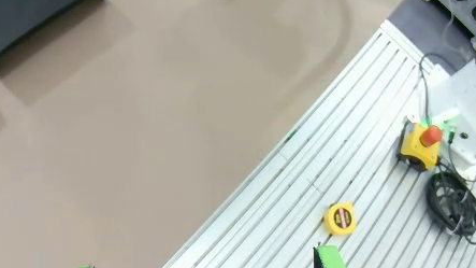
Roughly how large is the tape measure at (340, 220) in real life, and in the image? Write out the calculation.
Physical size: about 6.0 cm
Edge pixels: (340, 202), (340, 235)
Size in pixels = 235 - 202 = 33 px
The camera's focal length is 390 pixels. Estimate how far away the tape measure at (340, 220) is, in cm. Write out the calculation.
Depth = focal length * physical size / size in pixels = 390 * 6.0 / 33 = 70.9 cm
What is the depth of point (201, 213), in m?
0.519
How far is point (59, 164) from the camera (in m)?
0.505
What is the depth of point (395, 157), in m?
0.778
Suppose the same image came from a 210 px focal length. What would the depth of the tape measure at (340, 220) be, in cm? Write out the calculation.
Depth = focal length * physical size / size in pixels = 210 * 6.0 / 33 = 38.2 cm
